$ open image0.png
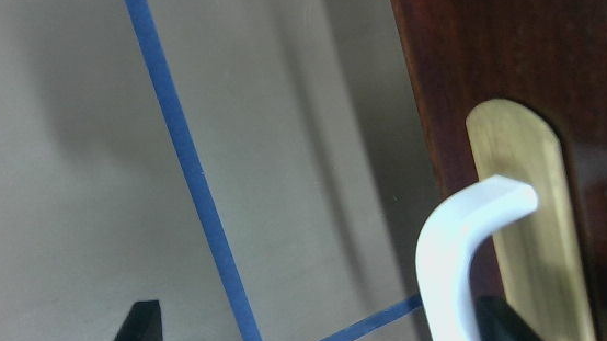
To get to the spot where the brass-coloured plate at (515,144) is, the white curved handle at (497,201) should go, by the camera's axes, 0.3 in right, 0.7 in up and 0.2 in forward.
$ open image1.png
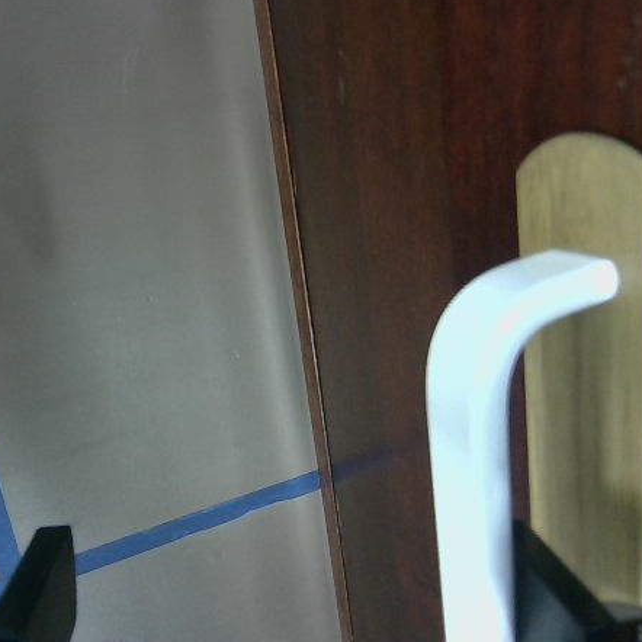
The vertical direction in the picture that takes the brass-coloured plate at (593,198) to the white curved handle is down.
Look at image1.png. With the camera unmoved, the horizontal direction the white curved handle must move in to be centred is left.
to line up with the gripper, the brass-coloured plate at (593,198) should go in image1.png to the left.
